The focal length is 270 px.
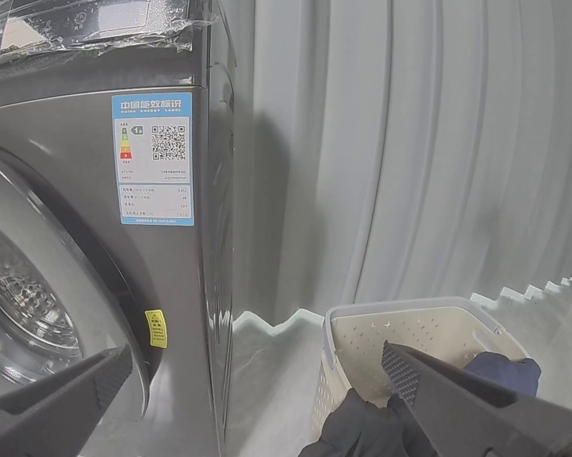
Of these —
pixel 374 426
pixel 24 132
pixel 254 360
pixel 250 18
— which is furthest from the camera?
pixel 254 360

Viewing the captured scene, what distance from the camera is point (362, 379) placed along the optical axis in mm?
637

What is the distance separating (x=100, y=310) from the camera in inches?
7.91

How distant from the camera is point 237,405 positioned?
649mm

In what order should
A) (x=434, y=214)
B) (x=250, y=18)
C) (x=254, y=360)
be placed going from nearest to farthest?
(x=250, y=18)
(x=254, y=360)
(x=434, y=214)

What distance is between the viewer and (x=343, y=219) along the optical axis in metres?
0.858

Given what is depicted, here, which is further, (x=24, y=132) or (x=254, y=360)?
(x=254, y=360)

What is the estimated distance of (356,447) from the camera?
31.5cm

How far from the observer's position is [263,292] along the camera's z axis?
0.916 m

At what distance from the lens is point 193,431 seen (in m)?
0.348

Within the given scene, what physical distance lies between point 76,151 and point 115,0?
5.10 inches

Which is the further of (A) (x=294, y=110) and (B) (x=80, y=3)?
(A) (x=294, y=110)

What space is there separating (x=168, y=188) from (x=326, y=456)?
0.448 m

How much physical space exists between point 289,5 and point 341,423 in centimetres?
90.3

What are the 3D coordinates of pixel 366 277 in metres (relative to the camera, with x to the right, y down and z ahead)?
(0.303, 0.183, 0.996)

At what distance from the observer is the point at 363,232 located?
2.782ft

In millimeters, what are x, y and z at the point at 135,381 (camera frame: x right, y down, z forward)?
(-152, 164, 234)

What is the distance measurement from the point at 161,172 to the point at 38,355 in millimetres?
442

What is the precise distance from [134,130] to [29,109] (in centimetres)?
11.0

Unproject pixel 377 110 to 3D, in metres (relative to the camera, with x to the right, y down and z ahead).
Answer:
(0.264, -0.327, 0.709)

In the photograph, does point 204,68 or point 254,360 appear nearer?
point 204,68

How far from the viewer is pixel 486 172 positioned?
0.893 metres

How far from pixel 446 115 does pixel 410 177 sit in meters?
0.267
